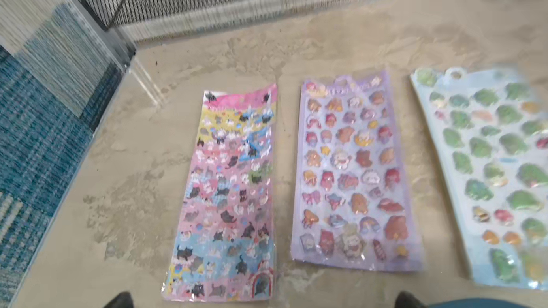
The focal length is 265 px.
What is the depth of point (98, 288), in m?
0.242
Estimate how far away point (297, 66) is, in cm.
34.1
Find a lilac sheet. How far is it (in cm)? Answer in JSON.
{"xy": [354, 177], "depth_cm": 23.9}
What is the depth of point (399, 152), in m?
0.240
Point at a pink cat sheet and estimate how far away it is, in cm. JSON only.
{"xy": [227, 189], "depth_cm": 26.0}
